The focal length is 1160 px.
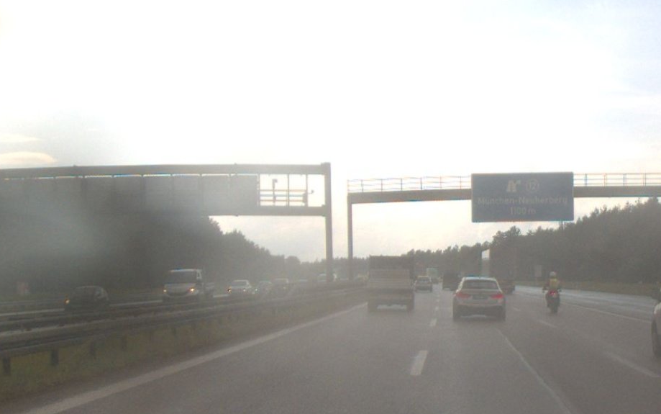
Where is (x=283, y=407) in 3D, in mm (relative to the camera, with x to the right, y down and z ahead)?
(-533, 2194, 13446)

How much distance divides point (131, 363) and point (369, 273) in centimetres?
3143

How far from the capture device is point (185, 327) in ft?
98.7

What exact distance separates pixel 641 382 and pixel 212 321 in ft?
46.8

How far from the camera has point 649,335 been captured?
1825 cm

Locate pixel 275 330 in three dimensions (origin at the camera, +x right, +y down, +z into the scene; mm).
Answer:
(-1488, 3197, 31833)

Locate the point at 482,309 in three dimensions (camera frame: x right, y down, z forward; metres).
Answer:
(5.06, 3.26, 38.61)

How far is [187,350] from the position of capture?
23788mm

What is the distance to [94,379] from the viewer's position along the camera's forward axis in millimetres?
17234

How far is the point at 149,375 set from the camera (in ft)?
58.5

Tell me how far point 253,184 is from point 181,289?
8.02m

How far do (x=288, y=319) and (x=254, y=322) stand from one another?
531cm

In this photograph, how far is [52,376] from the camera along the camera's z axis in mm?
16258

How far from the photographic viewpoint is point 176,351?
23006mm

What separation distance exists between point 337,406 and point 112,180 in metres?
63.9

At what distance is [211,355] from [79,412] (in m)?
9.27

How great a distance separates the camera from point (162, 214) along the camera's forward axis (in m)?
75.0

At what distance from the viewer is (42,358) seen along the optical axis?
19.8 metres
